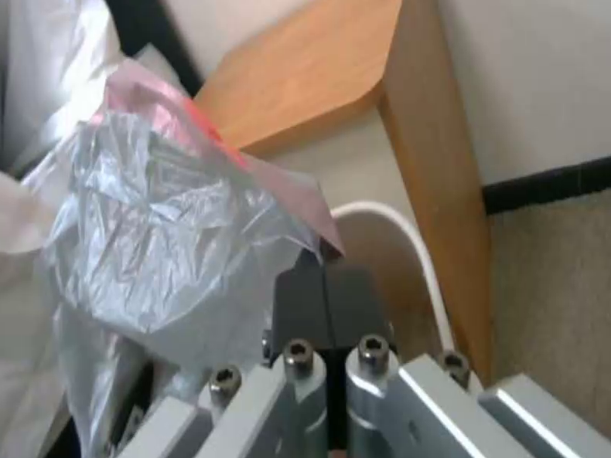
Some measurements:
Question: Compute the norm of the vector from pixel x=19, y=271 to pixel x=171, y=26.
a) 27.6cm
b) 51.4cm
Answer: b) 51.4cm

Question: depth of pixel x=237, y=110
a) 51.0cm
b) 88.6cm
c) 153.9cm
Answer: a) 51.0cm

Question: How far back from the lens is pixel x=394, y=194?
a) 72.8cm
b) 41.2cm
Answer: b) 41.2cm

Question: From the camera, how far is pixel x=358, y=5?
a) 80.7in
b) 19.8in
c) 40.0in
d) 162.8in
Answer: b) 19.8in

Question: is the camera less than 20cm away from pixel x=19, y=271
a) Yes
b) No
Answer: b) No

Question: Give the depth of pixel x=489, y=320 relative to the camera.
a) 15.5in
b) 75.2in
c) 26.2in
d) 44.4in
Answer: c) 26.2in

